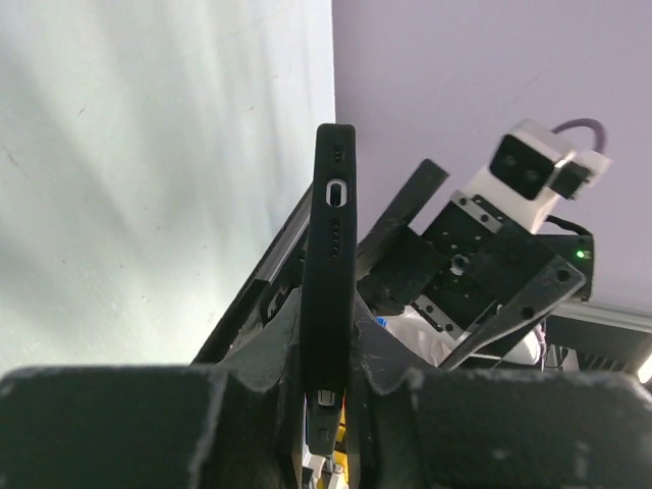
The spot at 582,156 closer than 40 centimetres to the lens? Yes.
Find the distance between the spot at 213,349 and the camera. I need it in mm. Around 383 millimetres.
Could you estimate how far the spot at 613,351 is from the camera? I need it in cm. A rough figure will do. Around 89 centimetres.
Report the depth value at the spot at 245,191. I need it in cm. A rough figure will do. Around 39 centimetres.
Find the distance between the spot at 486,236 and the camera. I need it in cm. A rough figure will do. Around 29 centimetres.
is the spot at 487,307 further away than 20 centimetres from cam Yes.
